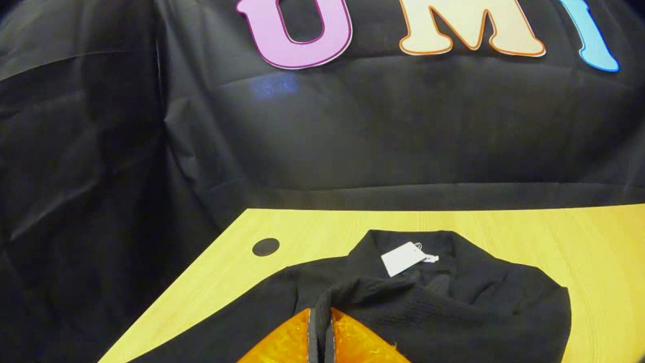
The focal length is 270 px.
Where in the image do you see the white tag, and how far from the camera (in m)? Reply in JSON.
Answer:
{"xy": [404, 258], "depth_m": 0.395}

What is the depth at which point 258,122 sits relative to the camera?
73.6 cm

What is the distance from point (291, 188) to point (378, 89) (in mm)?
413

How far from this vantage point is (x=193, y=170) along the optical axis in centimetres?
85.2

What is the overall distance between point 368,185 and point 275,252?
0.353 m

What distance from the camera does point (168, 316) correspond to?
1.106 feet

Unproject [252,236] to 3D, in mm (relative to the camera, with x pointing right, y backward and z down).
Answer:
(-152, -557, 132)

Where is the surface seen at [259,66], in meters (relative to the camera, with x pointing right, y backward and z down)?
(-0.163, -0.651, -0.361)

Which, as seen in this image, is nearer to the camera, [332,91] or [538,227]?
[538,227]

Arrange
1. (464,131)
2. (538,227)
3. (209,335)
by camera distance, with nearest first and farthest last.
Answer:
(209,335) < (538,227) < (464,131)

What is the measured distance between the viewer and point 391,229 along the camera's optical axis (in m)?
0.486

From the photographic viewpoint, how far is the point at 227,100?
2.393ft

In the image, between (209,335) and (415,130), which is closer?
(209,335)

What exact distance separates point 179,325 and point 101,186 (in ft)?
1.661

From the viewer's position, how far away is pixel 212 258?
497mm

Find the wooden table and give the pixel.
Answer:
(611, 281)

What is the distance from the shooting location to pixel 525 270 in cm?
28.8

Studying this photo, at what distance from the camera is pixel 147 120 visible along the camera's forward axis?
692 mm

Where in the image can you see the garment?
(449,314)

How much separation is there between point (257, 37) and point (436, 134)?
0.538 metres
